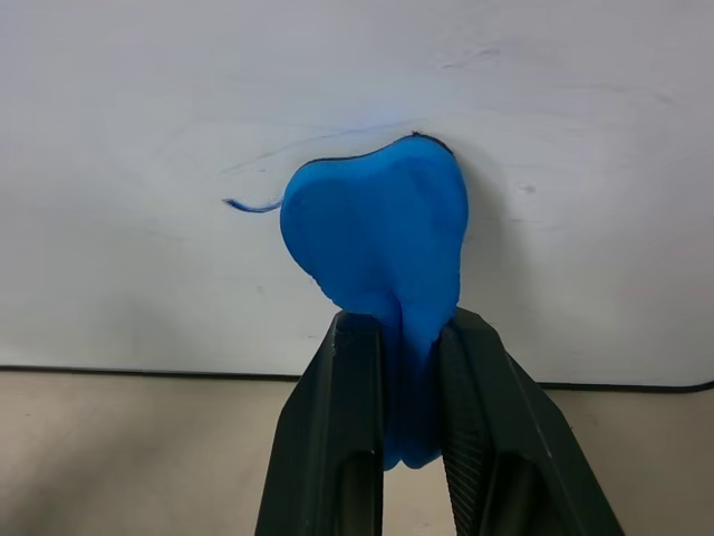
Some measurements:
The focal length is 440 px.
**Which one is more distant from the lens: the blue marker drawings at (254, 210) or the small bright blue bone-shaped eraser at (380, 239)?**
the blue marker drawings

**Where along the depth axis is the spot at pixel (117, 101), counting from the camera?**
approximately 88 millimeters

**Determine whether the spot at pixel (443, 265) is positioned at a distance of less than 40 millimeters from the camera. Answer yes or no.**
no

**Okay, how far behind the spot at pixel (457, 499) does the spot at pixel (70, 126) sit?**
approximately 22 millimeters

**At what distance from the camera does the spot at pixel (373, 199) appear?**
approximately 80 millimeters

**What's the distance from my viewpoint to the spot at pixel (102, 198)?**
approximately 104 millimeters

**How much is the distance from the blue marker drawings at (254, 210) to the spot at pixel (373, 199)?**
approximately 36 millimeters

